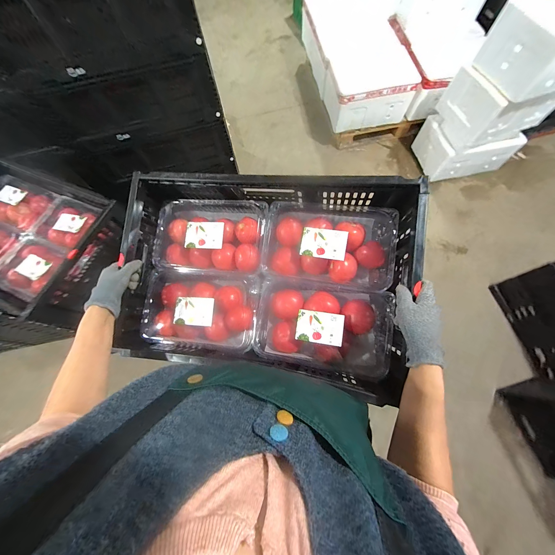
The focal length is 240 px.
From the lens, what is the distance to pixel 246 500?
0.516 ft

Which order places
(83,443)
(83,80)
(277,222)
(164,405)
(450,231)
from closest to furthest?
(83,443) → (164,405) → (277,222) → (83,80) → (450,231)

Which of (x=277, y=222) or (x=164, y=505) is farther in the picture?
(x=277, y=222)

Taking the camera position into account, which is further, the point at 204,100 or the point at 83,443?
the point at 204,100

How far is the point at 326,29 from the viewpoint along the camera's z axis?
70.83 inches

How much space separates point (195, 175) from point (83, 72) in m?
0.65

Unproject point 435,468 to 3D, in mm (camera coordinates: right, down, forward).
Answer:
(205, 249, 308)

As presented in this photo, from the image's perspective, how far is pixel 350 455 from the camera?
0.21 metres

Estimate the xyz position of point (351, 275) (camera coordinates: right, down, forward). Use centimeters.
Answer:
(15.6, -0.4, 49.8)

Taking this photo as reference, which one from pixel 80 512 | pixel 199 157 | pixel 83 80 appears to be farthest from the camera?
pixel 199 157

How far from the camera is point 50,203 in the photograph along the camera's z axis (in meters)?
0.83

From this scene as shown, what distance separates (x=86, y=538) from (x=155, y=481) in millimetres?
36

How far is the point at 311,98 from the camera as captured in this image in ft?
6.71

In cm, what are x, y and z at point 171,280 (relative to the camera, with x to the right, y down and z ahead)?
(-26.8, 0.7, 59.6)

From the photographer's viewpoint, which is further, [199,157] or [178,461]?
[199,157]

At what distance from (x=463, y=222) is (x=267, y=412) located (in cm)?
196.0

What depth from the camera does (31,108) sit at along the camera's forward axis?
812mm

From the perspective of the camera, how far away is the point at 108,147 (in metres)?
0.94

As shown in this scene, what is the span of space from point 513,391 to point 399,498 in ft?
5.59

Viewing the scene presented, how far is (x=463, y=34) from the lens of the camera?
1612 mm

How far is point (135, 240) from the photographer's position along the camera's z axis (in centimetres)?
51.6

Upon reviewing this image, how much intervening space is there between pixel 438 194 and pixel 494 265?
1.966 feet

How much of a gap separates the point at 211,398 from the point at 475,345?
1.76 metres
